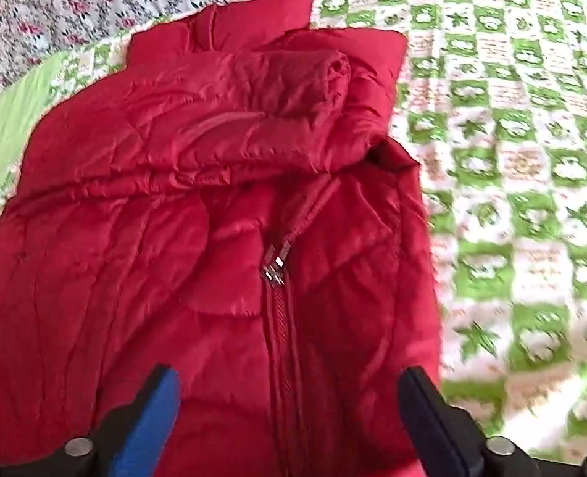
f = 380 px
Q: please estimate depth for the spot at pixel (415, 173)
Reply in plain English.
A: 0.242 m, roughly.
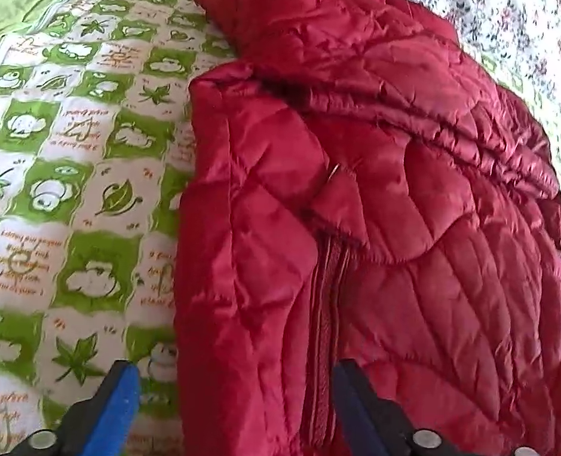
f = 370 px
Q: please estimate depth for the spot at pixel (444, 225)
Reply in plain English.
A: 0.249 m, roughly.
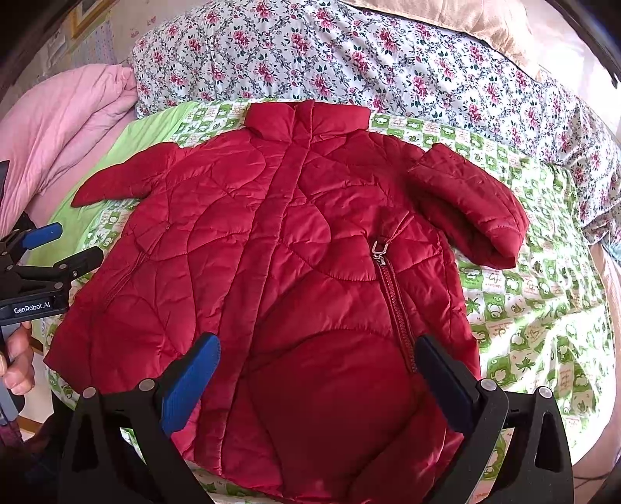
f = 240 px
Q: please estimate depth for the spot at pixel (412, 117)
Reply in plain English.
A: 0.458 m, roughly.
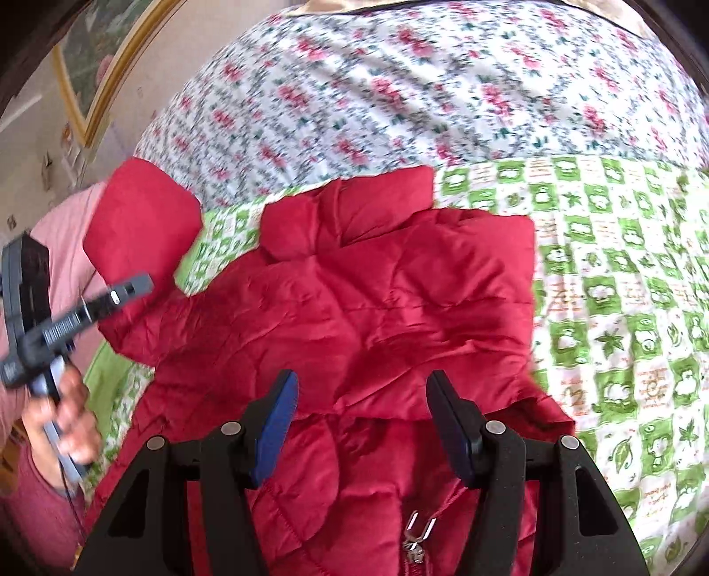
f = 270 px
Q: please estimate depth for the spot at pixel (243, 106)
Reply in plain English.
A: 0.335 m, roughly.
